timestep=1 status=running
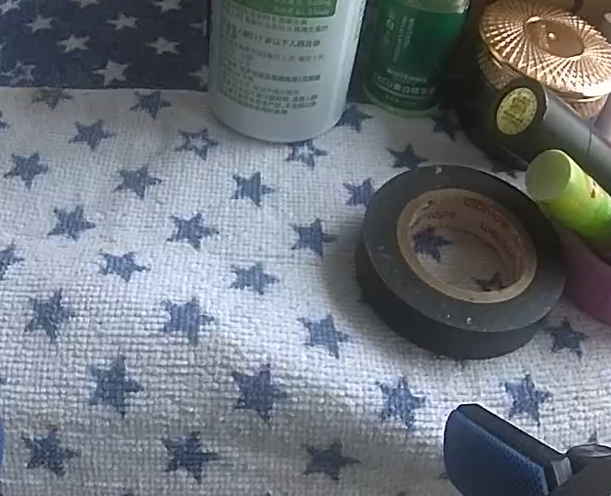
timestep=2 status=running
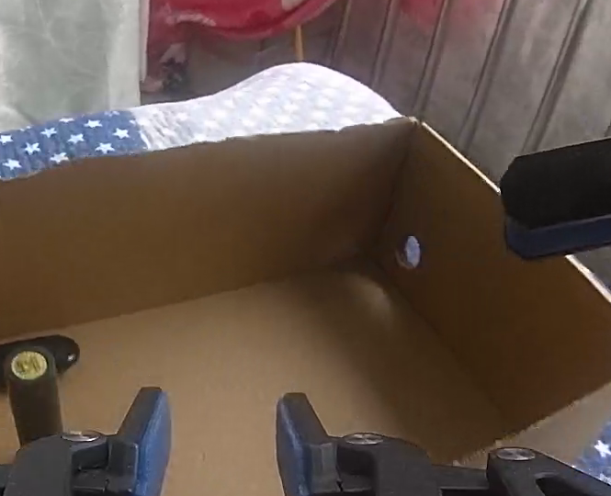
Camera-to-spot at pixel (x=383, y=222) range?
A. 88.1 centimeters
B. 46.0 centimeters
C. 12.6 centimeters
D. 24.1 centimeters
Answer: B
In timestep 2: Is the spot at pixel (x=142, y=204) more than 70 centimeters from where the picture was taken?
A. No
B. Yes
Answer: A
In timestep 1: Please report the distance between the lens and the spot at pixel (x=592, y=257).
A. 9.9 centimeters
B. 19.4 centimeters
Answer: B
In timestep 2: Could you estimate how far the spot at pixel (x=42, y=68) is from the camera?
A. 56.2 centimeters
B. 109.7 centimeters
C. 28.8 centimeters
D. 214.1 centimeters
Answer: B
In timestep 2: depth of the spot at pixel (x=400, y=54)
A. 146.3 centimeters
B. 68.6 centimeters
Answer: A
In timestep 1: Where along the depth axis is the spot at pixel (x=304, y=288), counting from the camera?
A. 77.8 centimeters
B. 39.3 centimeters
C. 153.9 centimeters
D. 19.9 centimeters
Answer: D
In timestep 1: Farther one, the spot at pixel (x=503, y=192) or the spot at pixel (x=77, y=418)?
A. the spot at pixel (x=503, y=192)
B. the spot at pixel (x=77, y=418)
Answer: A
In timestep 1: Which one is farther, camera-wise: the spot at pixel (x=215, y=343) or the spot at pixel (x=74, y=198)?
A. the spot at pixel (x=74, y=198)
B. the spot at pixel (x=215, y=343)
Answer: A
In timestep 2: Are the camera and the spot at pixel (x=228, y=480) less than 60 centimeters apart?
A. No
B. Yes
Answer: B
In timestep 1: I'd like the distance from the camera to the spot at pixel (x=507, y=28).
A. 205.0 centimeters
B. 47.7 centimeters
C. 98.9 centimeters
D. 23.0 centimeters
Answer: D
